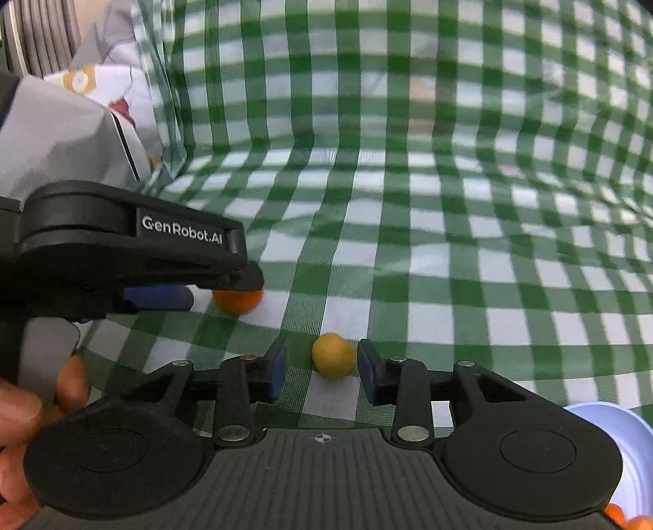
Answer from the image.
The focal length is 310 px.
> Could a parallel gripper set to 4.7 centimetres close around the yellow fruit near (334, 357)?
yep
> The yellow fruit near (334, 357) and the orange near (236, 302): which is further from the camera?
the orange
